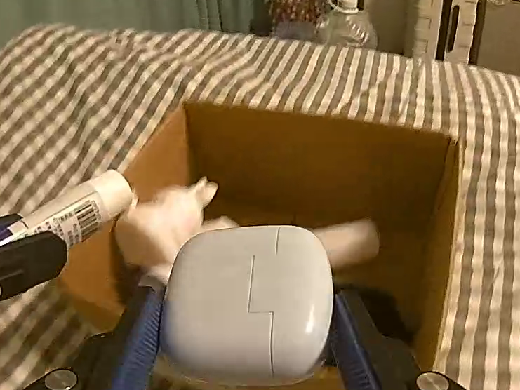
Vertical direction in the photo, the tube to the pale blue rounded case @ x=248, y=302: down.
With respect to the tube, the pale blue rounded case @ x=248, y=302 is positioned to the right in the frame.
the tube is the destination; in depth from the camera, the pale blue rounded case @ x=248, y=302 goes farther
